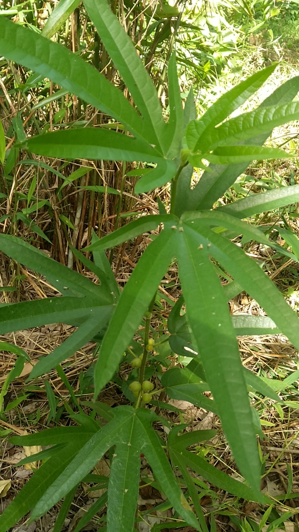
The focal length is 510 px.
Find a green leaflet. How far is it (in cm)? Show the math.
Position in the image: (217, 349)
Opposite edges: (183, 224), (258, 490)
Size in the image = sqrt((258 - 183)^2 + (490 - 224)^2) = 276 px
Physical size: about 16.5 cm
Depth = focal length * physical size / size in the image = 510 * 16.5 / 276 = 30.5 cm
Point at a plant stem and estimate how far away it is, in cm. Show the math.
Position in the image: (146, 340)
Opposite edges: (141, 383), (155, 293)
Size in the image = sqrt((155 - 141)^2 + (383 - 293)^2) = 91 px
Physical size: about 7.6 cm
Depth = focal length * physical size / size in the image = 510 * 7.6 / 91 = 42.6 cm
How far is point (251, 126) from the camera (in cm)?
32.5
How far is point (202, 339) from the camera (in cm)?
30.5
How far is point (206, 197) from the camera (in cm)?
40.7
